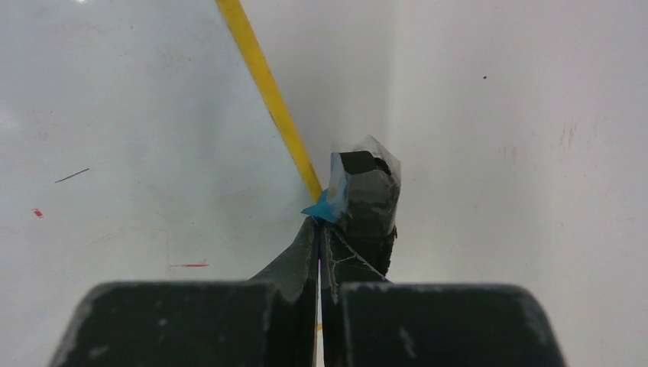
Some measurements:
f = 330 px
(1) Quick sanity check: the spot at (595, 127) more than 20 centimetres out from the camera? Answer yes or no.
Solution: Yes
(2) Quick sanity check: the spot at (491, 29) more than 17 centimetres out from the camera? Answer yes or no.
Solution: Yes
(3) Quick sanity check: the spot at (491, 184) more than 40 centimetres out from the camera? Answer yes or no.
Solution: No
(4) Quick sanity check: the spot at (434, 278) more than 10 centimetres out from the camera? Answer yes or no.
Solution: Yes
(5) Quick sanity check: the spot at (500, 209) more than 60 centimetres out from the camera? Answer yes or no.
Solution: No
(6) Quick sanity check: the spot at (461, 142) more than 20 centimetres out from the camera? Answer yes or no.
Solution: Yes
